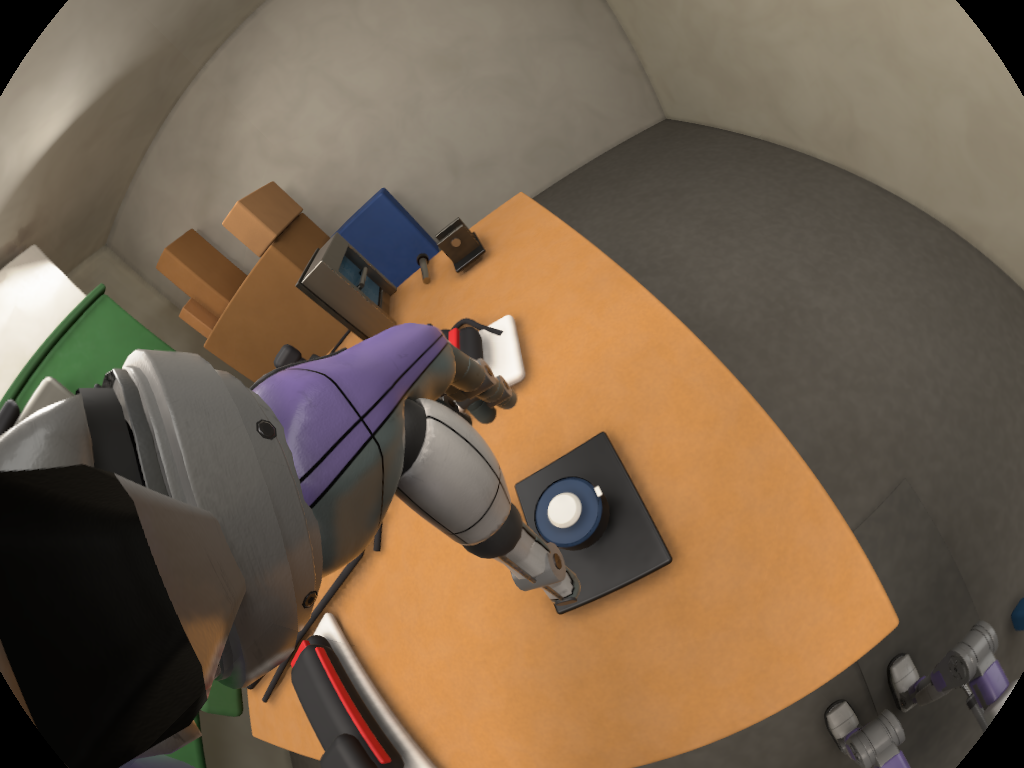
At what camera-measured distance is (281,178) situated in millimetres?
1918

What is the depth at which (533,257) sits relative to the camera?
705mm

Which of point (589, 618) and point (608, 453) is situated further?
point (608, 453)

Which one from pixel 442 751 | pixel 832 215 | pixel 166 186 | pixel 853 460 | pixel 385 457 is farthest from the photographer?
pixel 166 186

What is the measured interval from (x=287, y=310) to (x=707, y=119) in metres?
3.220

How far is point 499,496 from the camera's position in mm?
101

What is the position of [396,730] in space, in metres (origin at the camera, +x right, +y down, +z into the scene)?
(-0.153, 0.458, 0.289)

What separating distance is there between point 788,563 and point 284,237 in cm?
237.8

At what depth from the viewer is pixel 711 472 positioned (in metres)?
0.314

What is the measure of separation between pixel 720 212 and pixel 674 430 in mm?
1658

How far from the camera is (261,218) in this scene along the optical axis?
1.441 meters

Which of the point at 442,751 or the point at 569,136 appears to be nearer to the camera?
the point at 442,751

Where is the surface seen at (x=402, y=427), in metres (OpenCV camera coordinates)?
(-0.026, 0.010, 0.080)

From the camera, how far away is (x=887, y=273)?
771 millimetres

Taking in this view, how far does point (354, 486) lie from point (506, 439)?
0.433 metres

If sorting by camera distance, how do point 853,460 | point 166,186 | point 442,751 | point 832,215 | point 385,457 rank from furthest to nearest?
1. point 166,186
2. point 832,215
3. point 853,460
4. point 442,751
5. point 385,457

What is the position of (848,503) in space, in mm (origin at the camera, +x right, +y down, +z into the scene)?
(932, 331, 623)

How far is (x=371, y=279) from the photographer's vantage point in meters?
0.992

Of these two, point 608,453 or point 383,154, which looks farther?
point 383,154

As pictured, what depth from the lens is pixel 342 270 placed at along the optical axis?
0.854 m

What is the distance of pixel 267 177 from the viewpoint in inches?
73.54

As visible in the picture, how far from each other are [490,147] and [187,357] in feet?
9.304

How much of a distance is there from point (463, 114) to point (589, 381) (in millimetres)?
2533
